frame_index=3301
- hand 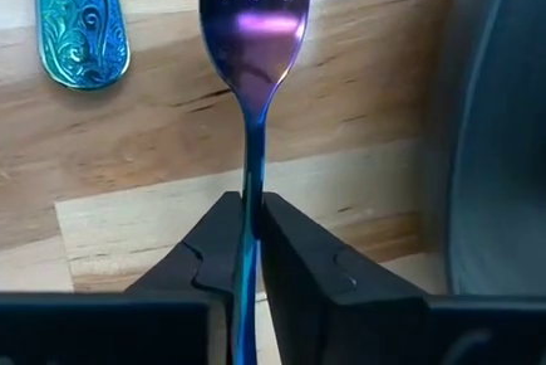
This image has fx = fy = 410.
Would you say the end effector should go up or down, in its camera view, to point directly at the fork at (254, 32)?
up

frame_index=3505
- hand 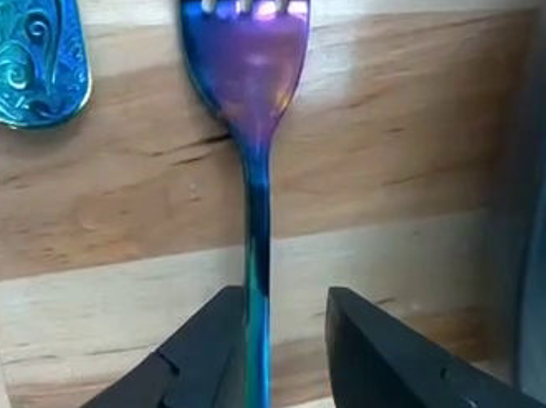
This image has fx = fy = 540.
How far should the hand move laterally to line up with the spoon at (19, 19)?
4.6 centimetres to the left

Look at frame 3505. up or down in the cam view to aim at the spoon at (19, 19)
up

